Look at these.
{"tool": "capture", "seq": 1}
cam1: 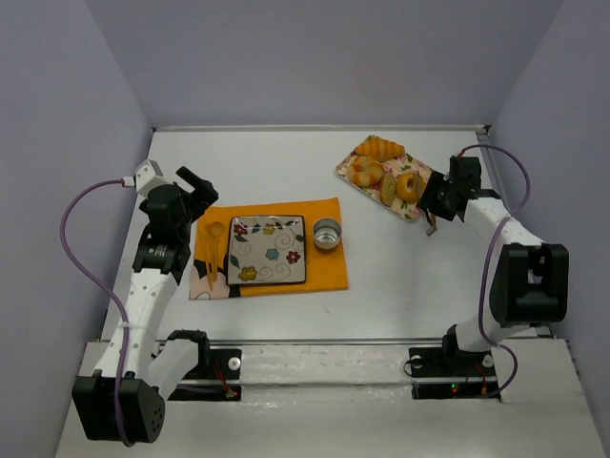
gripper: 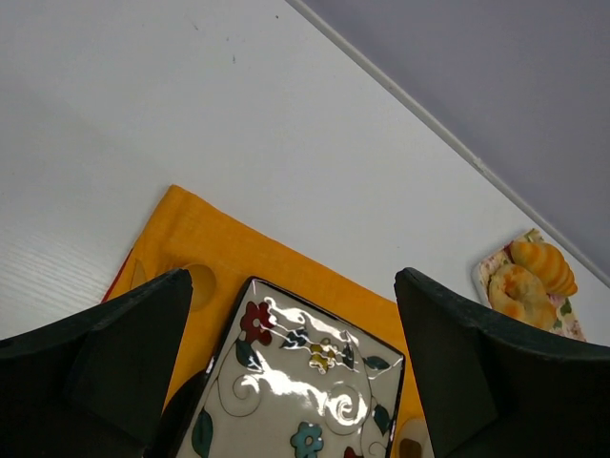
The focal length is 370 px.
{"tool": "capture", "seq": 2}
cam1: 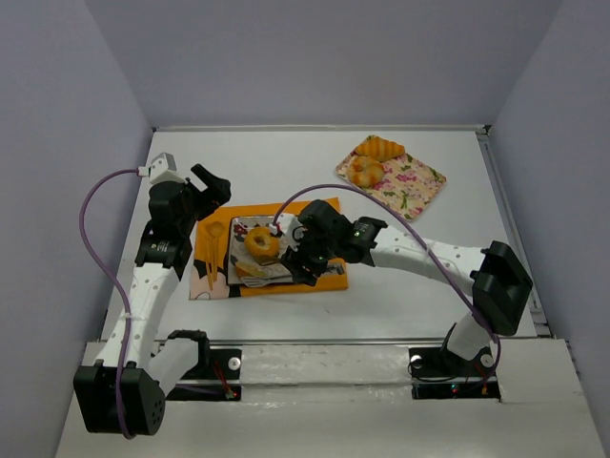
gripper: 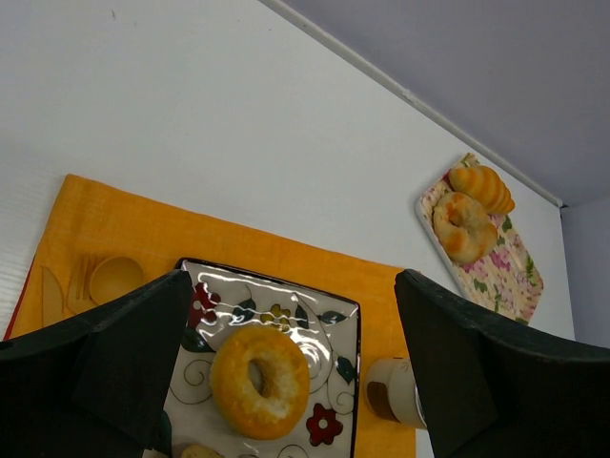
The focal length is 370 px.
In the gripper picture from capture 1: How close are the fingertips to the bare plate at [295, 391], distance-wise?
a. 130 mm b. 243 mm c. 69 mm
b

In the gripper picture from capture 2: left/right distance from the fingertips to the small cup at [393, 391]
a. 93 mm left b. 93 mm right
b

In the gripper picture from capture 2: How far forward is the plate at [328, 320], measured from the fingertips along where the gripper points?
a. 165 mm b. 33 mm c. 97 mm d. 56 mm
c

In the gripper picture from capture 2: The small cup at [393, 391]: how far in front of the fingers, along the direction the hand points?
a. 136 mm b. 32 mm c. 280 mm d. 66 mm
b

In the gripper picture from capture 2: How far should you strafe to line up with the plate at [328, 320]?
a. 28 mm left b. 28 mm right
b

